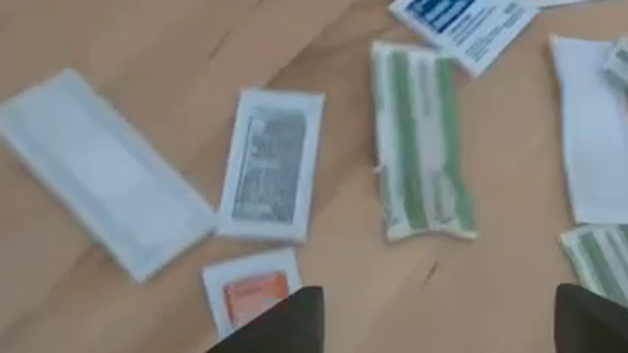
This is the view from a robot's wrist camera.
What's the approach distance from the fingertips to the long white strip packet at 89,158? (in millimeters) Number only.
94
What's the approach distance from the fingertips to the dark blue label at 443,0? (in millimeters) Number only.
166
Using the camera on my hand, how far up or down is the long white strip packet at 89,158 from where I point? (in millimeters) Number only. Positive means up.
5
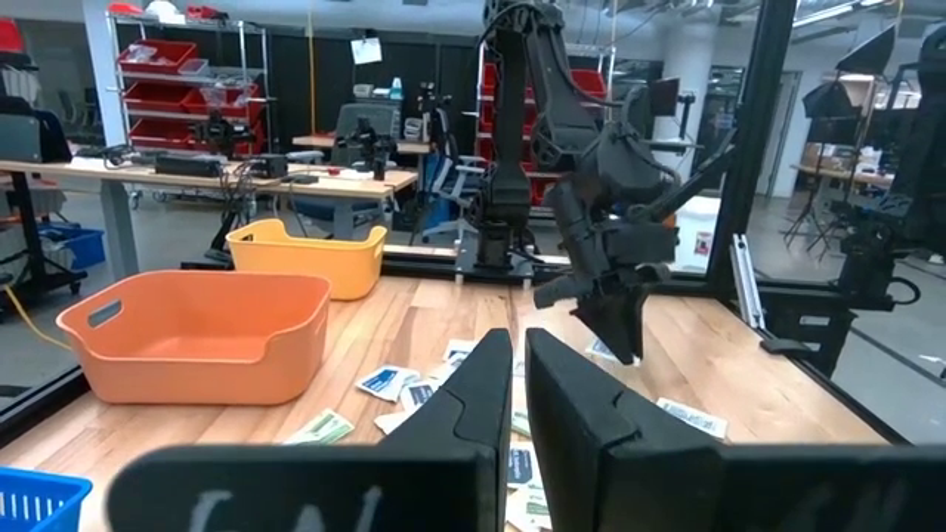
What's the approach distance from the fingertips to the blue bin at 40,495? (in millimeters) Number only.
100
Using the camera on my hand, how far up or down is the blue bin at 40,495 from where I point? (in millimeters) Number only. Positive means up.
-145
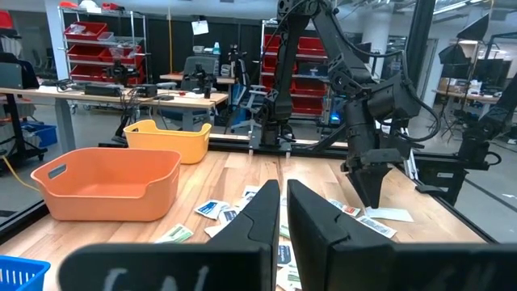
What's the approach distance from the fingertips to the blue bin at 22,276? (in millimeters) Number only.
100
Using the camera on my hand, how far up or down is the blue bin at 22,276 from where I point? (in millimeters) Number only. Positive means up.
-150
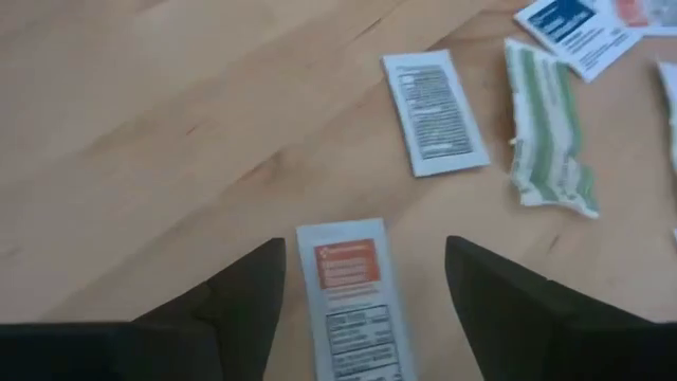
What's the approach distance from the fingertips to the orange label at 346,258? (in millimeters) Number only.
8
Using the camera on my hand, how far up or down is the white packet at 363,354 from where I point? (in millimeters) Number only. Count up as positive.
-31
